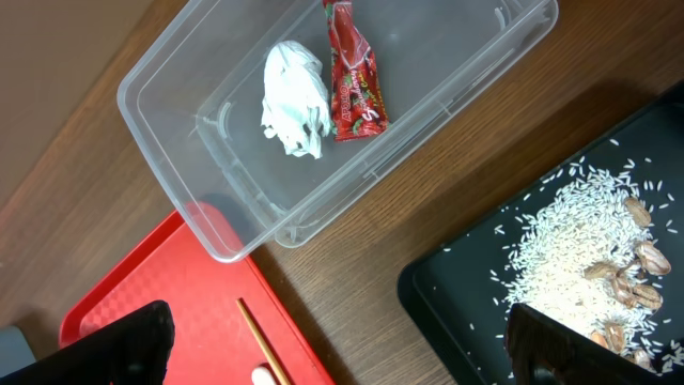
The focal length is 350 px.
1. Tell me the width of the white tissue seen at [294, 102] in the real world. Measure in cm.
6.2
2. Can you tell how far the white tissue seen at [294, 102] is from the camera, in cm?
32.1
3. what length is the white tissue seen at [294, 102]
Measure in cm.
10.1
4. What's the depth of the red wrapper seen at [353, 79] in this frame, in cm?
31.3
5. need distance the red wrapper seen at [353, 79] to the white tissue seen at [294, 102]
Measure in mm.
58
